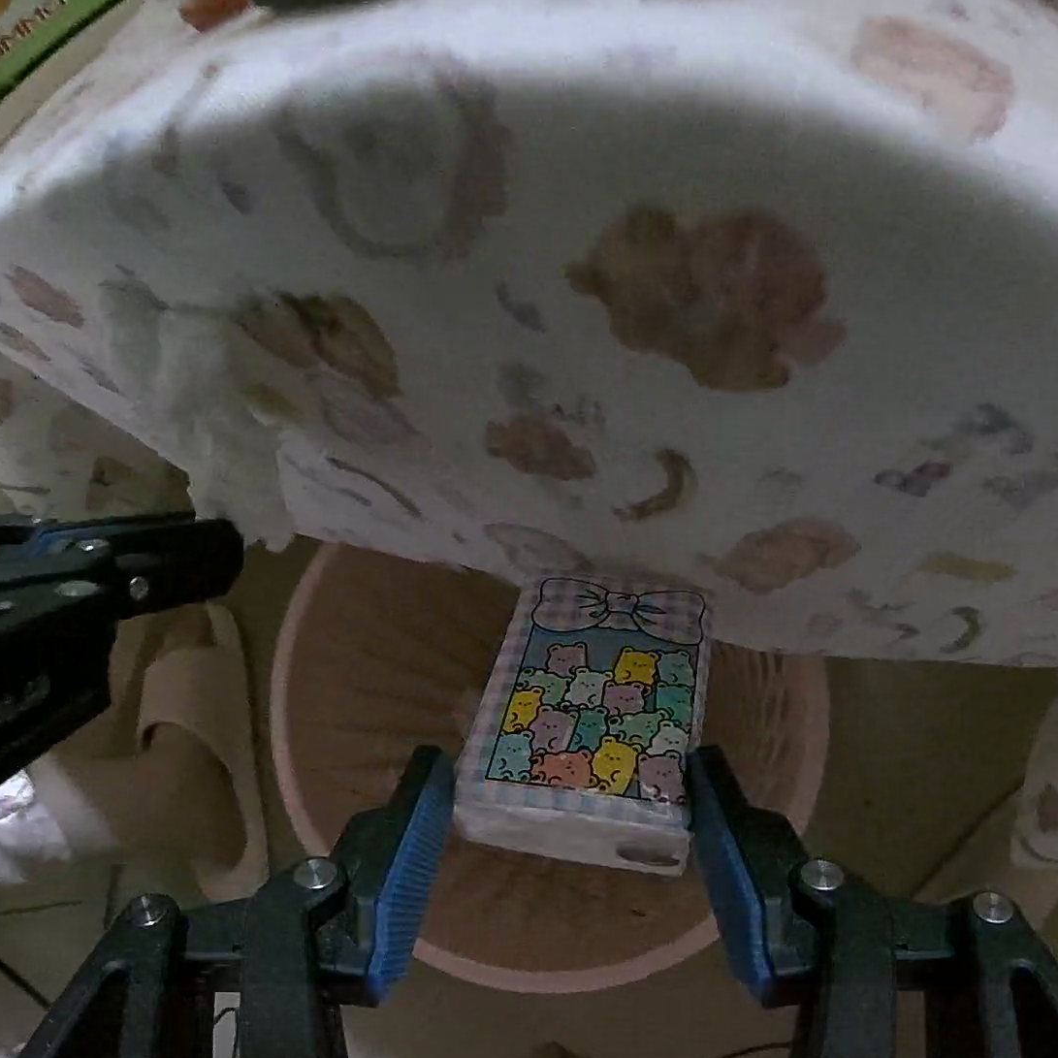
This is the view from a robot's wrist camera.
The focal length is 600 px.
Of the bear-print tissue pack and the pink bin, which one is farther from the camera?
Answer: pink bin
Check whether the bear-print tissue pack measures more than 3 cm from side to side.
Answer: Yep
